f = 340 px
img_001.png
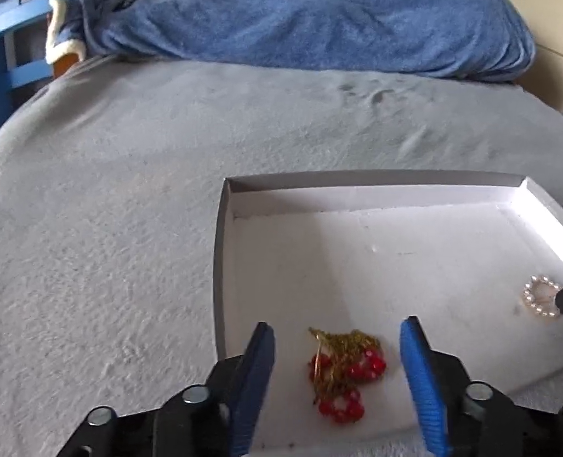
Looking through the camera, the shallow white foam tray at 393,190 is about 26.9 centimeters away.
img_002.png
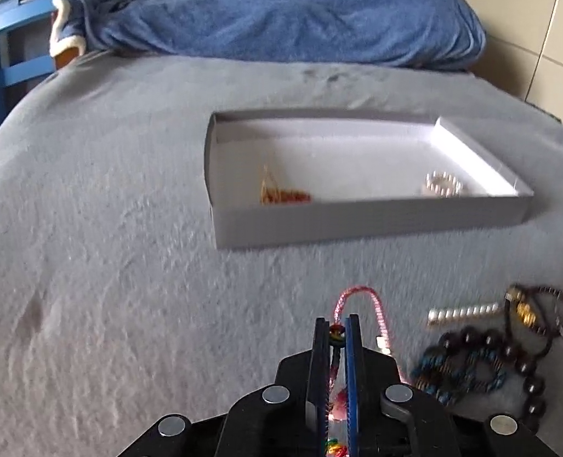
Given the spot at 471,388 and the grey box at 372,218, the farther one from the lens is the grey box at 372,218.
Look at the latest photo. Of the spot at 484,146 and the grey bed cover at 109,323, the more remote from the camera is the spot at 484,146.
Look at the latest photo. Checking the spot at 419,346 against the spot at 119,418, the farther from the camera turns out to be the spot at 419,346.
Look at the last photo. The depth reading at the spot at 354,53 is 89.4 centimeters.
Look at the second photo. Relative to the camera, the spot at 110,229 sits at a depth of 24.6 centimeters.
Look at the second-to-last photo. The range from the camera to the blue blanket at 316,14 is 72.4 centimeters.
